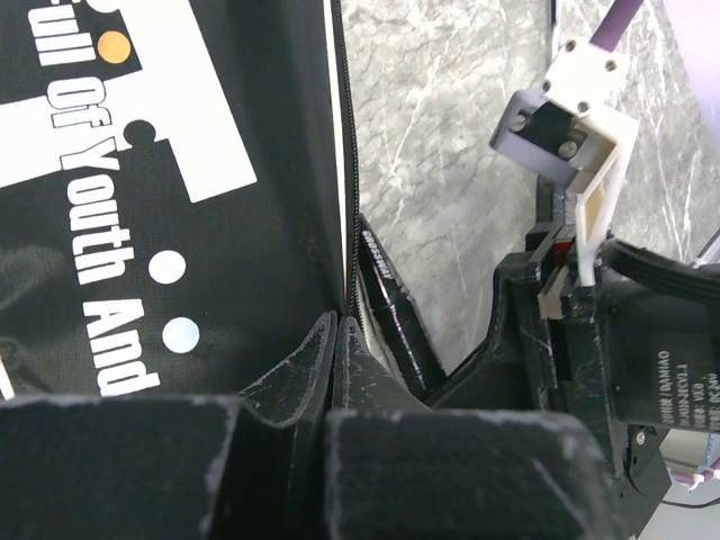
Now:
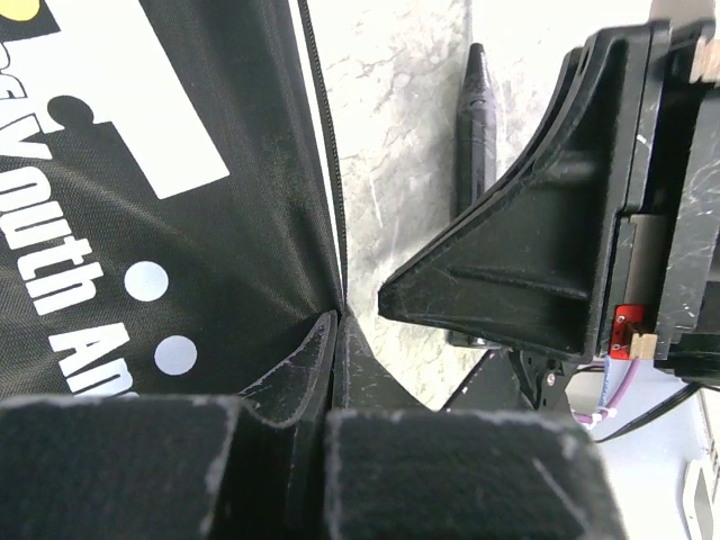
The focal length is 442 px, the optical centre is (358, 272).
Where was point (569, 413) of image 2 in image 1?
[664, 471]
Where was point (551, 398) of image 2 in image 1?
[643, 456]
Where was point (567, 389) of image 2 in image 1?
[662, 447]
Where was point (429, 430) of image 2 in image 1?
on the gripper
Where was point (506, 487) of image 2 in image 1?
on the gripper
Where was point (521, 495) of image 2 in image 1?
on the gripper
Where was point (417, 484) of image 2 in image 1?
on the gripper
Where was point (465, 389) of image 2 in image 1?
hidden
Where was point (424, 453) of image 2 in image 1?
on the gripper
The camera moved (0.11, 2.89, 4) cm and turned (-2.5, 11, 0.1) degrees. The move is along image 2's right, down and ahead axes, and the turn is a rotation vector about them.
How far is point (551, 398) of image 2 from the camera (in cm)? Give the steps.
In image 1: (643, 456)
Lens distortion: small
Without the rotation = (643, 456) rotated by (2.5, -11, -0.1) degrees = (532, 417)
Shift in x = 532 - 551 = -19 px
Pixels from centre = 532 - 358 = 174 px
Depth = (focal length · move right - pixels from centre · move ahead) / shift = (442 · 0.11 - 174 · 4) / (-19) = (48.62 - 696) / (-19) = -647.38 / (-19) = 34.1 cm
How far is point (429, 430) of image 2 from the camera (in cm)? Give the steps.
In image 1: it moves with the camera, so can't triangulate
Estimated depth ≈ 3.3 cm
